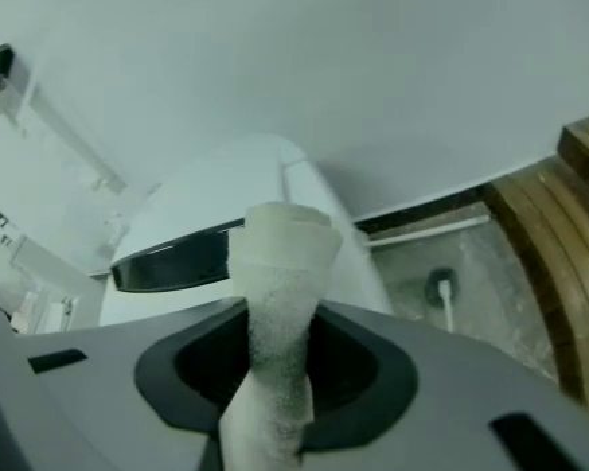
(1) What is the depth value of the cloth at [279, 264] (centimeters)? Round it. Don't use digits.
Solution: nine centimetres
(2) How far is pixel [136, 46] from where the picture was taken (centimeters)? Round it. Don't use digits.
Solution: twenty centimetres
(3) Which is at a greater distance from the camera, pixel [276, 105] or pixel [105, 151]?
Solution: pixel [105, 151]
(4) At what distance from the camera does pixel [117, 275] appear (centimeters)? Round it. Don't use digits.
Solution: twenty-four centimetres
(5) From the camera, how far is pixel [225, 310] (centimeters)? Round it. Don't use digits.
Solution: nine centimetres
